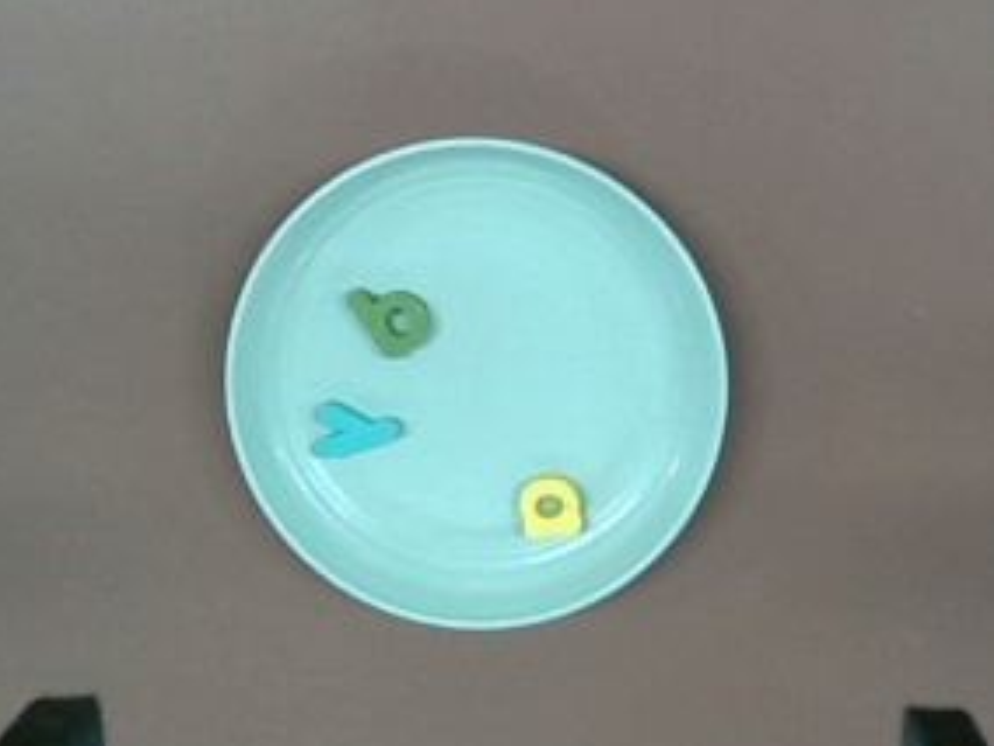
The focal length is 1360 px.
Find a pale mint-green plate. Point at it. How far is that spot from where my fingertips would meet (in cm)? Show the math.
Where the fingertips would meet: pixel (514, 737), depth ≈ 16.4 cm
Pale mint-green plate: pixel (575, 351), depth ≈ 55.2 cm
Ahead = object depth − fingertip depth = 55.2 − 16.4 = 38.8 cm
Right of the fingertips ≈ -0.1 cm
Down from the fingertips ≈ -1.6 cm
Distance = √(ahead² + right² + down²) = √(38.8² + (-0.1)² + (-1.6)²) = 38.8 cm
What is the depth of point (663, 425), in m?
0.550
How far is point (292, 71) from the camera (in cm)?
54.4
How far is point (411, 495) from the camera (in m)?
0.561
